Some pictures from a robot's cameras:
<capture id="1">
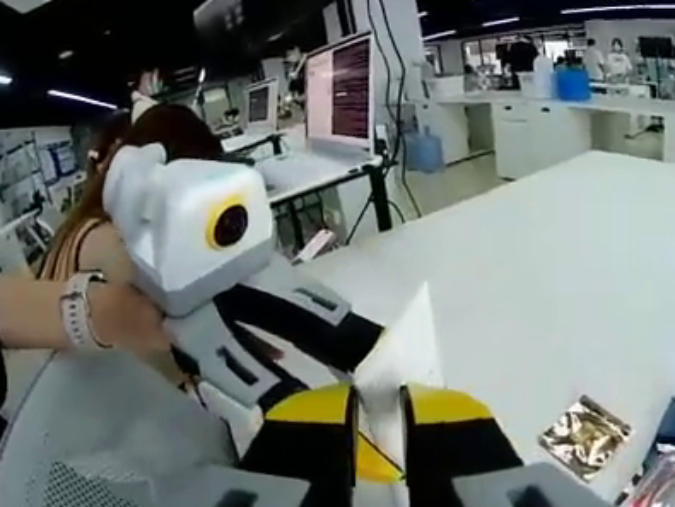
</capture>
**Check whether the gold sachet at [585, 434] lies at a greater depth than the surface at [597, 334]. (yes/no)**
no

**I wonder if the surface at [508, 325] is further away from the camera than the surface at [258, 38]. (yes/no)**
no

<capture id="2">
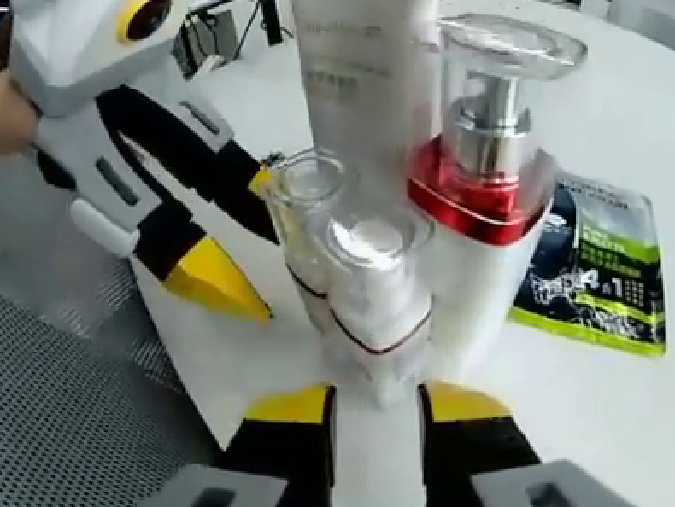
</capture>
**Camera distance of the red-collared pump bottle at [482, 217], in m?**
0.084 m

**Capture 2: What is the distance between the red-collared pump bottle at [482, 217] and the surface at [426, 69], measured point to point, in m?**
0.041 m

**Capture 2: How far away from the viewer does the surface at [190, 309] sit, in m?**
0.234 m

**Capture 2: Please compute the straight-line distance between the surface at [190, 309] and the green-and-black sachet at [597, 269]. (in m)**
0.280 m

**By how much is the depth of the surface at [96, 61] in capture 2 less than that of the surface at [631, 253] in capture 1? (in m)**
0.297 m

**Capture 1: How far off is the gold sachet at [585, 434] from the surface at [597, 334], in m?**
0.134 m

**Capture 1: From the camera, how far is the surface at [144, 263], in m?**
0.158 m

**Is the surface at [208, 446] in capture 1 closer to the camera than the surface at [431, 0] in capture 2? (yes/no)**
no

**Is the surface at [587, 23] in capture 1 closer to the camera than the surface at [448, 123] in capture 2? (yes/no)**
no

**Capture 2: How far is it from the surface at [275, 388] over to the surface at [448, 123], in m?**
0.167 m

